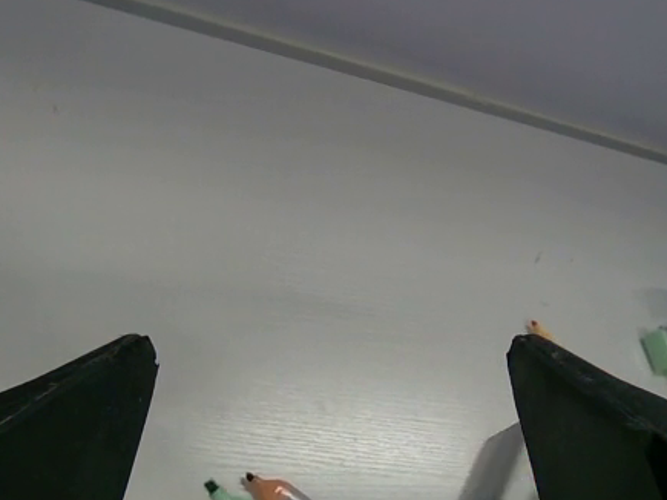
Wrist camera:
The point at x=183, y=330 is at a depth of 0.438 m.
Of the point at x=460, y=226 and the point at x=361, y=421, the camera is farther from the point at x=460, y=226.
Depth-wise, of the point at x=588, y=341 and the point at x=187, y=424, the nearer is the point at x=187, y=424.
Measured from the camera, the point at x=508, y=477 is 0.155 m away.
